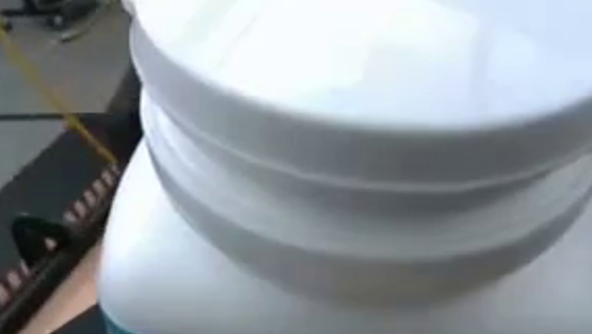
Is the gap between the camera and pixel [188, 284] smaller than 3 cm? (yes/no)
No
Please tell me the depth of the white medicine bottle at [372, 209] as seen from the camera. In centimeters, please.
About 5.3 cm
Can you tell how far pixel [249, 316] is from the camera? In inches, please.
About 2.3 in
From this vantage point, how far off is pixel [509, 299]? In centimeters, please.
About 5.9 cm
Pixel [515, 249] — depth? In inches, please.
About 2.2 in
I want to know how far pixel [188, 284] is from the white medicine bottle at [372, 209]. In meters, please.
About 0.019 m
